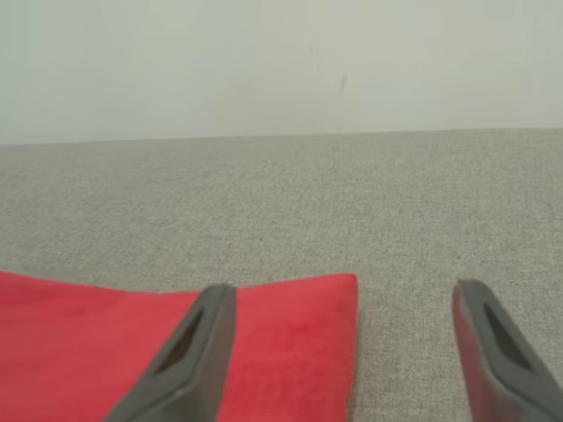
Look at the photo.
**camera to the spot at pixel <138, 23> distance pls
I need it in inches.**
25.0 in

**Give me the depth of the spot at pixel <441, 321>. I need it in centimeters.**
22.6 cm

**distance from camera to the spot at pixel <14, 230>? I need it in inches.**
14.3 in

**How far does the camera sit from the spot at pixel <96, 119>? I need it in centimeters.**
70.7 cm

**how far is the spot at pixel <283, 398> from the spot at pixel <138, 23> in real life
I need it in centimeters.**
54.4 cm

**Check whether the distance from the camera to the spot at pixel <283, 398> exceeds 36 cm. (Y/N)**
N

